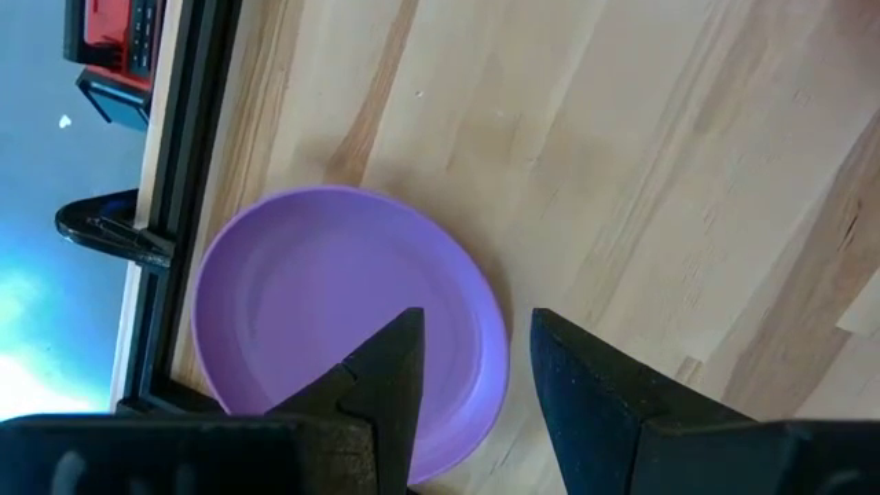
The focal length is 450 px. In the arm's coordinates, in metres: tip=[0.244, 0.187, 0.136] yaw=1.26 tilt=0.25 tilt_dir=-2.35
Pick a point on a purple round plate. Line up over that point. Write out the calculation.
Purple round plate: at (327, 256)
Going straight down, the gripper lands at: (520, 224)
Gap right in the picture ≈ -0.116 m
Gap up in the picture ≈ -0.022 m
Picture right, in the arm's axes = (cos(yaw), sin(yaw)) = (cos(1.26), sin(1.26)) = (0.306, 0.952)
Picture up, in the arm's axes = (-sin(yaw), cos(yaw)) = (-0.952, 0.306)
Move = gap right · picture right + gap up · picture up = -0.116 · (0.306, 0.952) + (-0.022) · (-0.952, 0.306) = (-0.015, -0.117) m
New position = tip + move = (0.244, 0.187) + (-0.015, -0.117) = (0.229, 0.070) m
Length of the move = √((-0.015)² + (-0.117)²) = 0.118 m
Lined up to begin with (within 0.02 m)? 0.118 ≥ 0.02, so no
